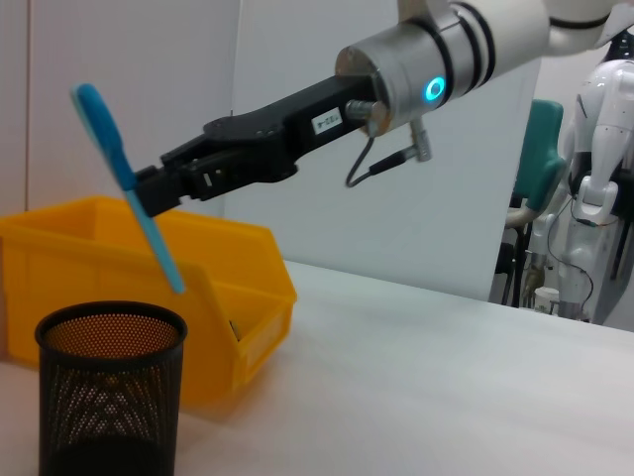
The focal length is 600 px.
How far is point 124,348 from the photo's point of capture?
0.391 metres

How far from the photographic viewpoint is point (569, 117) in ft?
6.815

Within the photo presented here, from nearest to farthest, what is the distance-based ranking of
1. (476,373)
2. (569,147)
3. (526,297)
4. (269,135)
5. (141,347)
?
(269,135) → (141,347) → (476,373) → (569,147) → (526,297)

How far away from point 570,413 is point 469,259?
1.013ft

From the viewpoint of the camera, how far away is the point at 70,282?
463mm

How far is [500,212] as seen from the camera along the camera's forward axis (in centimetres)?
79.4

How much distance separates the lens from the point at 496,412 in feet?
1.705

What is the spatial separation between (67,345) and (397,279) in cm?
55.0

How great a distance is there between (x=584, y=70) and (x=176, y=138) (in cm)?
185.7

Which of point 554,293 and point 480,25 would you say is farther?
point 554,293

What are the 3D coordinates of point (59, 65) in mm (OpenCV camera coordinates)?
(-211, -148, 514)

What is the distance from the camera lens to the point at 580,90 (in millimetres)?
1913

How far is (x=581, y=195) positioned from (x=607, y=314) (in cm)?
43.1

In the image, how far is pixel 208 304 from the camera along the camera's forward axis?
16.99 inches

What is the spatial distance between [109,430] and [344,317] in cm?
38.6

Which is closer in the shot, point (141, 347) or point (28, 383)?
point (141, 347)

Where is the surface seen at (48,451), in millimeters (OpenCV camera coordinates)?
(-145, 117, 337)

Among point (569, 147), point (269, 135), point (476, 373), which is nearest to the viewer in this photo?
point (269, 135)

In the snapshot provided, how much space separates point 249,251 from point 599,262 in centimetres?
157.0

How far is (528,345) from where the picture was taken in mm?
673

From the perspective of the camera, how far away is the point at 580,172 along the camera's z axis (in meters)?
1.913

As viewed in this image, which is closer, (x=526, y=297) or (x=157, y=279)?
(x=157, y=279)

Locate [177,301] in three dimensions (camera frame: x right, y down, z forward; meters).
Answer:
(-0.096, 0.045, 0.440)
